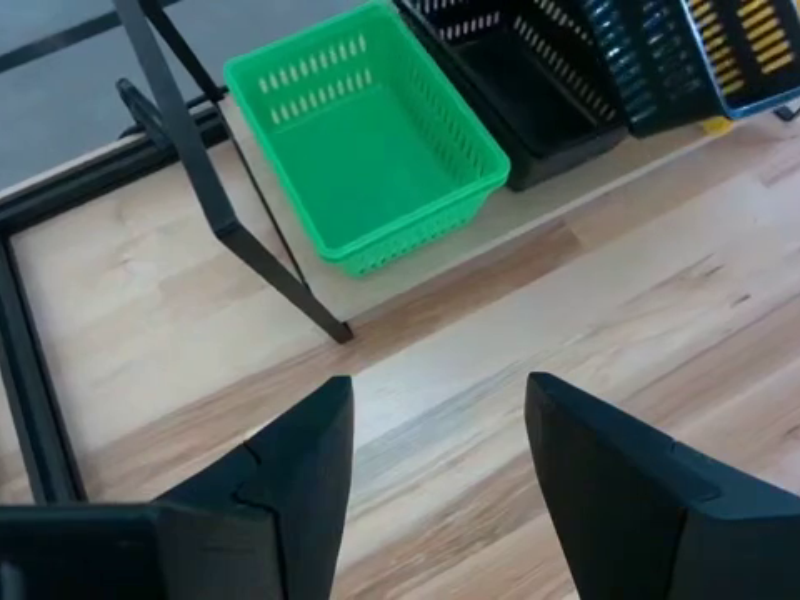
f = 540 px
Find the depth of the black basket located at (729,40).
28.6 centimetres
Estimate the sideways and vertical offset of the black basket located at (729,40) from the gripper's line of sight.
17.2 centimetres right; 9.1 centimetres up
